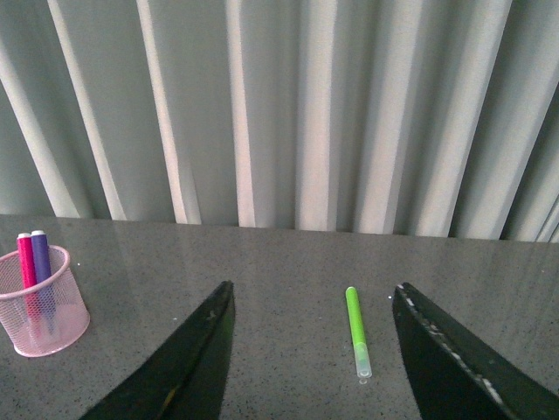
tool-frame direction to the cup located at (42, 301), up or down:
down
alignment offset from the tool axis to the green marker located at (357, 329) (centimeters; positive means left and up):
[-8.6, -26.2]
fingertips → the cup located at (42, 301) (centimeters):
38.4
